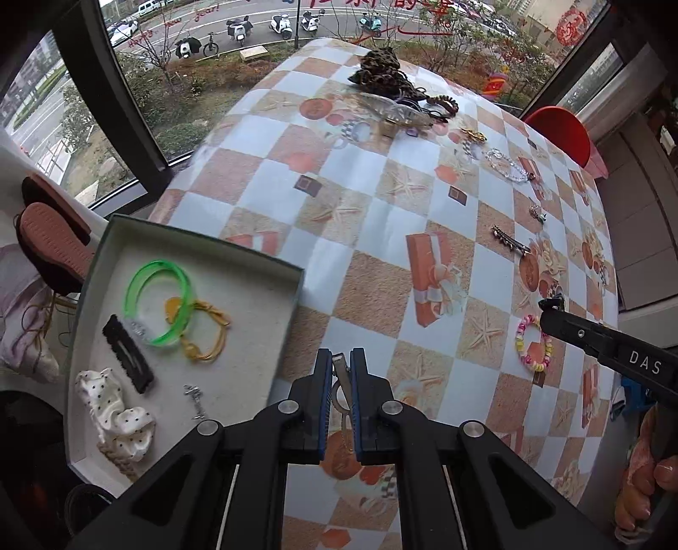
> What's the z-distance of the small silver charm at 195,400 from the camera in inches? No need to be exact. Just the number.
7
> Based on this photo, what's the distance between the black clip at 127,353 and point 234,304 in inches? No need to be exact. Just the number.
5
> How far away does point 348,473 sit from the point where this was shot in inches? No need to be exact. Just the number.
8
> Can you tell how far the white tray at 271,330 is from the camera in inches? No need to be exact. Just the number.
8
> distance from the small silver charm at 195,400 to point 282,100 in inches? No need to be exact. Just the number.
14
